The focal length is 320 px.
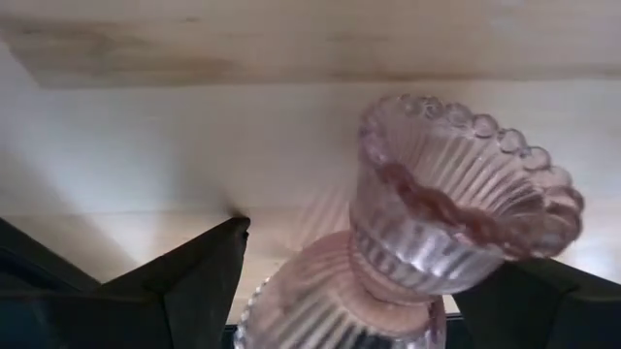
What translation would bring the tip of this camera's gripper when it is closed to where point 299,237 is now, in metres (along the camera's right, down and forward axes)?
(-0.015, 0.003, 0.005)

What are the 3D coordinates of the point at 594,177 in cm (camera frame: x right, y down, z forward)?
(8.3, 0.0, 9.2)

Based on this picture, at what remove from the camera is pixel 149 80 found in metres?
0.059

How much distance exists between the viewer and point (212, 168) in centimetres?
8.0

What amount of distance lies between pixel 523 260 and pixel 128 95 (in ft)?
0.298

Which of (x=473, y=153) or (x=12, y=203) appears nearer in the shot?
(x=473, y=153)

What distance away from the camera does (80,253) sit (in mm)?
117

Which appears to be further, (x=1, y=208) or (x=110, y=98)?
(x=1, y=208)

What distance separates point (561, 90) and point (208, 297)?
0.301 ft

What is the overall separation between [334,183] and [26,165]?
77 millimetres

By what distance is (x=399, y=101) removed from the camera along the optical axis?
0.219ft

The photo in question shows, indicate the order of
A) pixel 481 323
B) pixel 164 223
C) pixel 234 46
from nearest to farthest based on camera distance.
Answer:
pixel 234 46 < pixel 481 323 < pixel 164 223

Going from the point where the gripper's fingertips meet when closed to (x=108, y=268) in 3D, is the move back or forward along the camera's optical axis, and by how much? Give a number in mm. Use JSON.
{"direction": "forward", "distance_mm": 20}

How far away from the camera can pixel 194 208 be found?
0.312 feet

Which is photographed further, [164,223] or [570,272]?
[164,223]

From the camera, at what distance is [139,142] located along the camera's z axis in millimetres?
71

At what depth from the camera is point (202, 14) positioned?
49 mm

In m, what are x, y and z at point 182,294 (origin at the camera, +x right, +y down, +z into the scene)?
(-0.027, 0.024, 0.064)

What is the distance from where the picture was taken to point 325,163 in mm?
81

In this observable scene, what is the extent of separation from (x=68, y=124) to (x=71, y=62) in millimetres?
17

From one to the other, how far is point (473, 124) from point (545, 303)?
0.039 m

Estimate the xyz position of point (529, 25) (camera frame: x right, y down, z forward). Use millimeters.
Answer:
(37, -26, 53)

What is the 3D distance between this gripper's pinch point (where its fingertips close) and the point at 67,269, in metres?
0.111

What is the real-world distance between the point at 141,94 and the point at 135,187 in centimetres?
3.4

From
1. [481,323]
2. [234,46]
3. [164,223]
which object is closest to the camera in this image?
[234,46]

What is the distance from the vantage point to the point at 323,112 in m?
0.067

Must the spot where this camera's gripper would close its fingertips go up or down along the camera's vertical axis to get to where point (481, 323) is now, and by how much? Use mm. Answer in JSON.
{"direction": "down", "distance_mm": 19}
